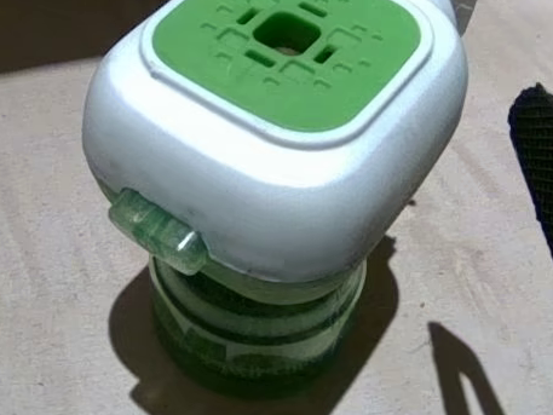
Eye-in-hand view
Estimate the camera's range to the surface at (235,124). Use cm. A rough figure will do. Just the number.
11
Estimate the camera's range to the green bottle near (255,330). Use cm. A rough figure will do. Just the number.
14
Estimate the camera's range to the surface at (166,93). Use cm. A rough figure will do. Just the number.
11
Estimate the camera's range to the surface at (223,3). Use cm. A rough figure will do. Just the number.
12
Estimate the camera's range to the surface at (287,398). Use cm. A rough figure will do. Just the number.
17
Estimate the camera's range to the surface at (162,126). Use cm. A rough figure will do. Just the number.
11
